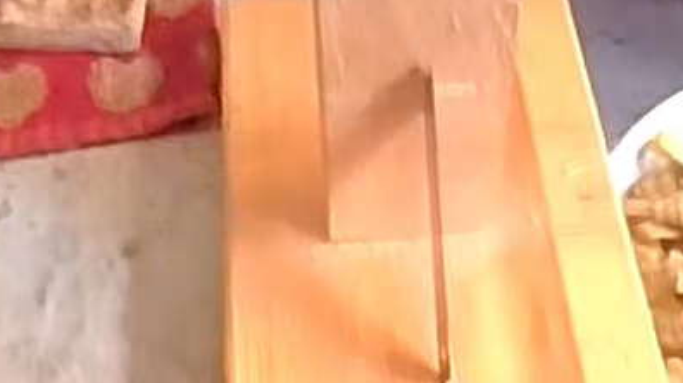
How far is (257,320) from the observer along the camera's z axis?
0.427 meters

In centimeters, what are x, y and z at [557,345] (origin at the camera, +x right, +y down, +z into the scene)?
(7.0, 5.0, 41.7)

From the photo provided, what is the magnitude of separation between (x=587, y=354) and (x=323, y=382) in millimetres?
86

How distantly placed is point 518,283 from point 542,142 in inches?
2.63

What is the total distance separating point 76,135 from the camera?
50.6 cm

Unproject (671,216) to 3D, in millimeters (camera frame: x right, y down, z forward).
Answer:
(166, 13, 639)

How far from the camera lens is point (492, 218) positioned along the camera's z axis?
1.441ft

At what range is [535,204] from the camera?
44.9cm

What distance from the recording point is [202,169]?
494 millimetres

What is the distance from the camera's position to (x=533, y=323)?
42.2 cm

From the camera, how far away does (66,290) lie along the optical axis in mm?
466

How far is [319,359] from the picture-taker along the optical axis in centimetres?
41.8

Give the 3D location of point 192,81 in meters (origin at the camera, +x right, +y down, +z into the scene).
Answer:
(-0.059, -0.044, 0.518)

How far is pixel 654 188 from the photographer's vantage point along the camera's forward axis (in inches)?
25.94
